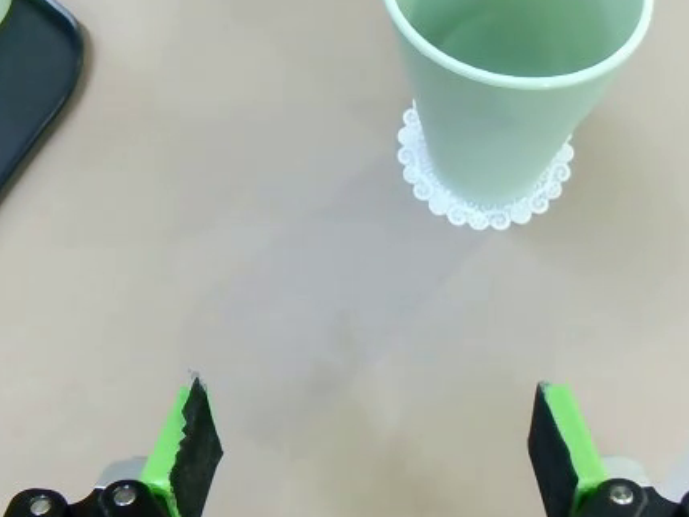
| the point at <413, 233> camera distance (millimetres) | 310 |
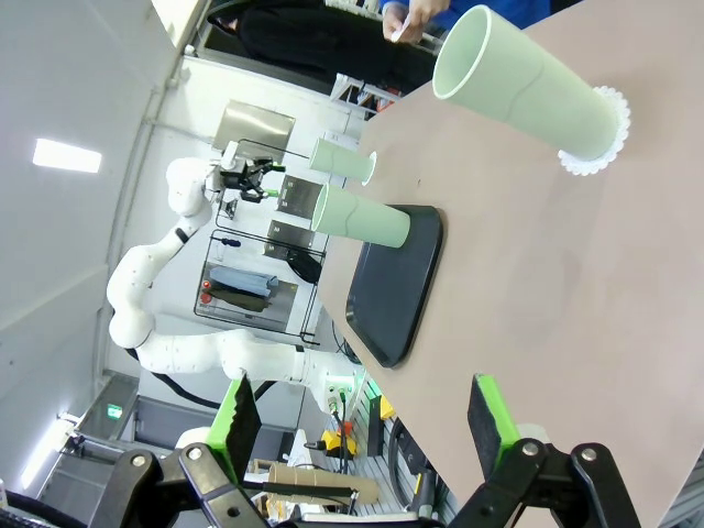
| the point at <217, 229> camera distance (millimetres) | 4175 |
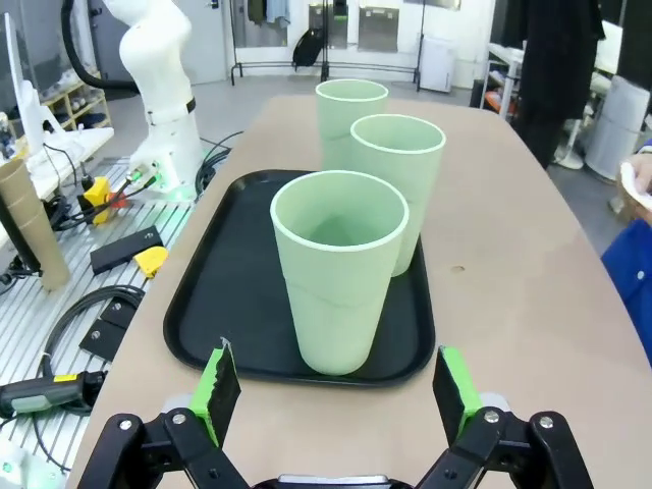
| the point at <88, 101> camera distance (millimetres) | 2602 |
